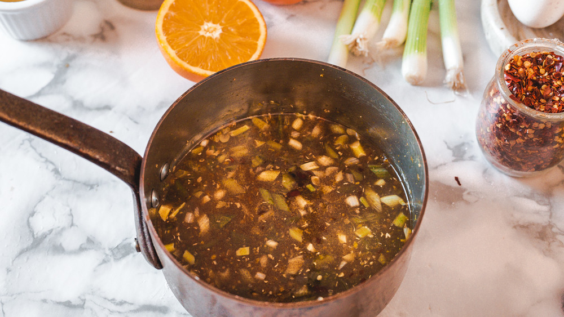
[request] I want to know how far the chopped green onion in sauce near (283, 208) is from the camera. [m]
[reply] 0.429 m
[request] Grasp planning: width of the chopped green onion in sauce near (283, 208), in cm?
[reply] 14.2 cm
